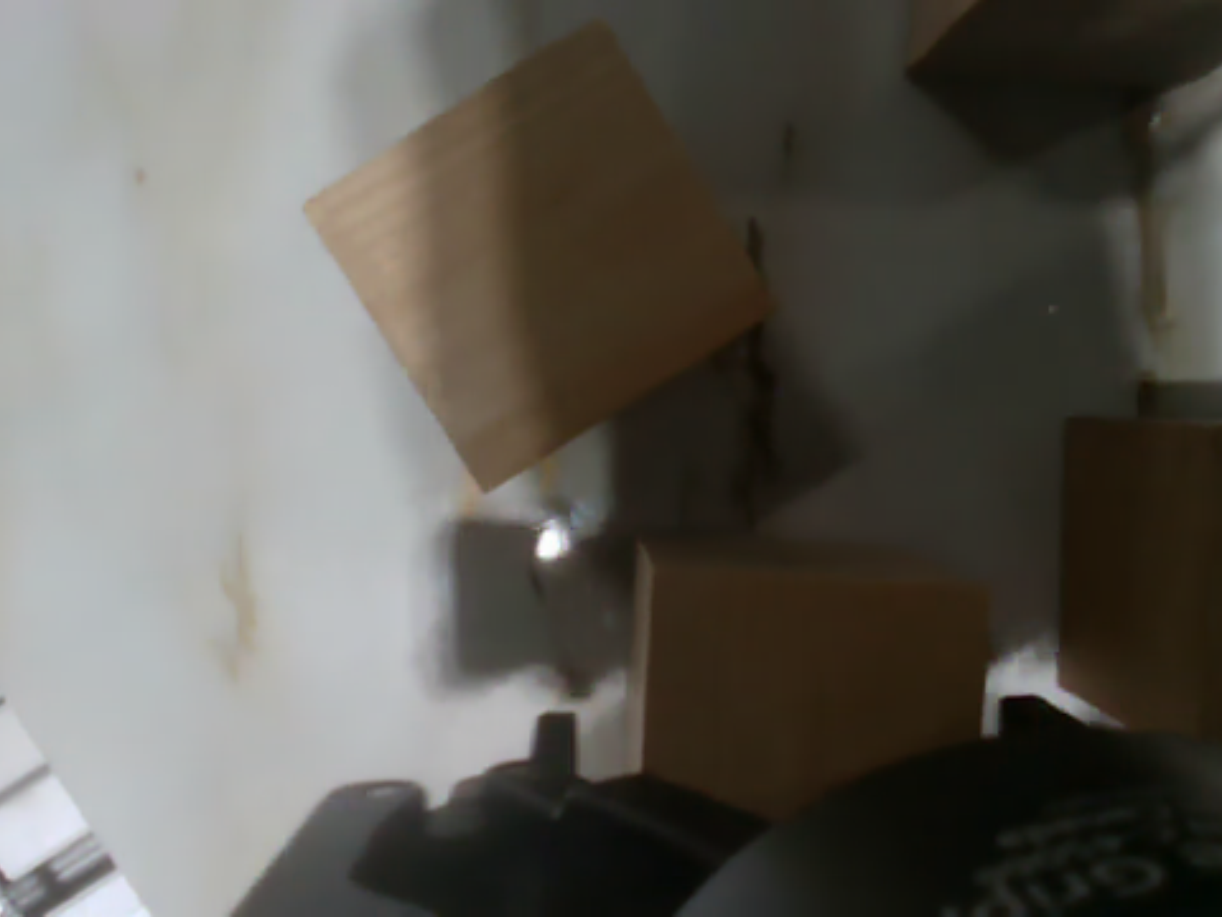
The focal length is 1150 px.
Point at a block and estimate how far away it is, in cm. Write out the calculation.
Pixel: (533, 243)
Opposite edges: (394, 348), (689, 162)
Apparent size = √((689 − 394)² + (348 − 162)²) = 349 px
Actual size ≈ 5.9 cm
Distance from the camera = focal length × actual size / apparent size = 1150 × 5.9 / 349 = 19.4 cm
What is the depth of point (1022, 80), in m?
0.250
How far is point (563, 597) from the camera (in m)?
0.257
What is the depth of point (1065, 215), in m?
0.253
